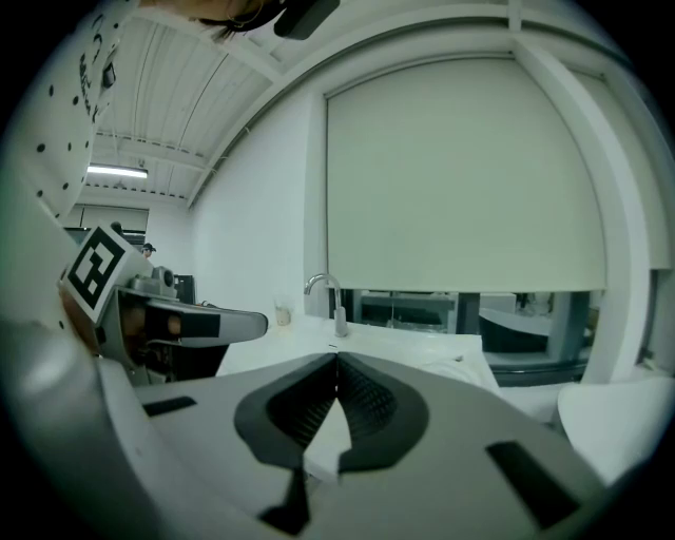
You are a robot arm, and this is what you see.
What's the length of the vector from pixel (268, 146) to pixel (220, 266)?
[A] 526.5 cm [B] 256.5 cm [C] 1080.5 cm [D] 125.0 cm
D
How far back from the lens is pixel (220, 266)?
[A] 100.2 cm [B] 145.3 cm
B
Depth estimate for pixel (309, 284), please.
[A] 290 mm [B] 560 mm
B
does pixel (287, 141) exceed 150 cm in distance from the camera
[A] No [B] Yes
A
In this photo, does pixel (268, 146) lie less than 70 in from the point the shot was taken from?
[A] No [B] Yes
B
